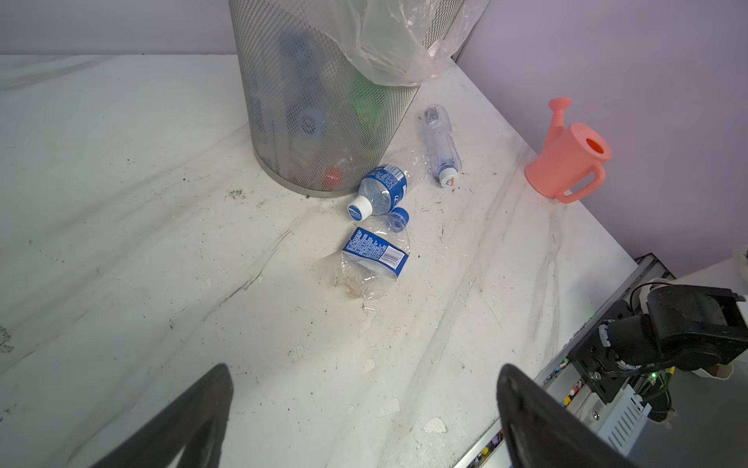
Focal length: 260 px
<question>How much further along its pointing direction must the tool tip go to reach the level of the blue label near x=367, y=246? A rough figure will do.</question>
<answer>Around 253 mm to go.</answer>
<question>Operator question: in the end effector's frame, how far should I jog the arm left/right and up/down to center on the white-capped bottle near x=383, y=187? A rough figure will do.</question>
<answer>It's 27 mm to the right and 31 mm down.</answer>
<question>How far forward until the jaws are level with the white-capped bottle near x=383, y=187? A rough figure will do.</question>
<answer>Approximately 302 mm.</answer>
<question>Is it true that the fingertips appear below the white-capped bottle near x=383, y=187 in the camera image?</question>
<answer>Yes.</answer>
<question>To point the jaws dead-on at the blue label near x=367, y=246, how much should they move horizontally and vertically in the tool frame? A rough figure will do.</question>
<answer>To line the gripper up with the blue label near x=367, y=246 in its own frame, it should move 4 mm to the right and 93 mm down.</answer>
